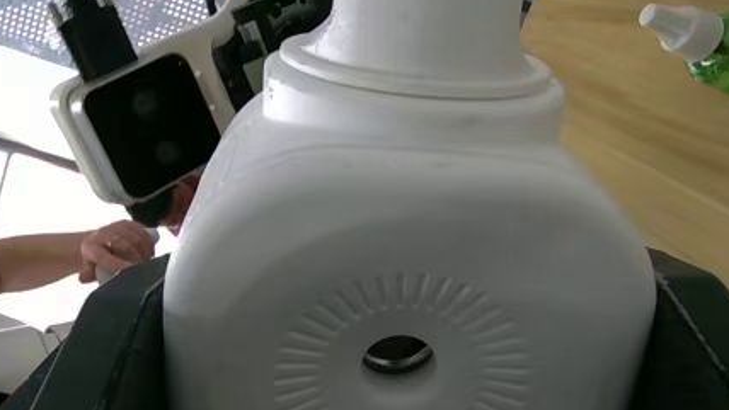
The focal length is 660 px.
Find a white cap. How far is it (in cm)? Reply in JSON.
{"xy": [690, 33], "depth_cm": 37.3}
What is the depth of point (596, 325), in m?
0.07
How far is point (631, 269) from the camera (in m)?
0.07
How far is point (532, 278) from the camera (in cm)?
7.1
